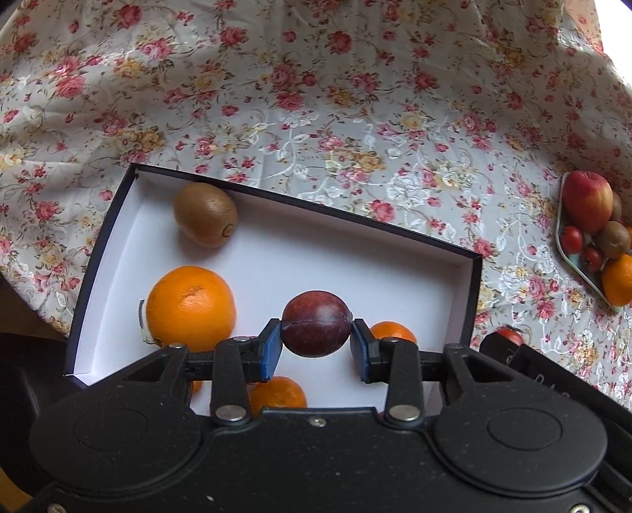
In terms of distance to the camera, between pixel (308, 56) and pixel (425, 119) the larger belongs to pixel (425, 119).
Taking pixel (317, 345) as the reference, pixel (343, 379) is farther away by 9 centimetres.
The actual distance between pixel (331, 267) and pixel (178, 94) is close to 23 centimetres.
